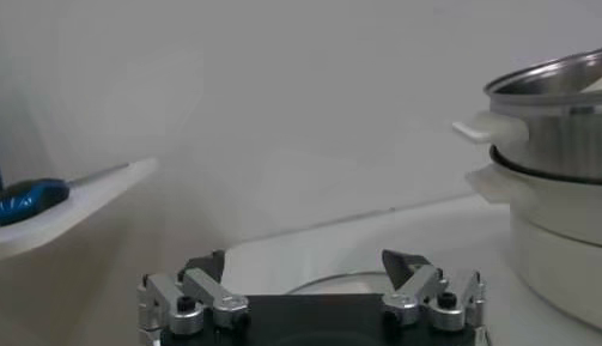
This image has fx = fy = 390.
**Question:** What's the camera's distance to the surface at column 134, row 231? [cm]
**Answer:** The surface at column 134, row 231 appears at a camera distance of 77.7 cm.

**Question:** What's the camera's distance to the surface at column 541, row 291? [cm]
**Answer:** The surface at column 541, row 291 appears at a camera distance of 39.8 cm.

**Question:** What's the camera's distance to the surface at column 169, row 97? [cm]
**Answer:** The surface at column 169, row 97 appears at a camera distance of 70.6 cm.

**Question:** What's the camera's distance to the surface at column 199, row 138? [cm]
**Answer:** The surface at column 199, row 138 appears at a camera distance of 72.1 cm.

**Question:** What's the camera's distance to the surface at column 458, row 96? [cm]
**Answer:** The surface at column 458, row 96 appears at a camera distance of 67.8 cm.

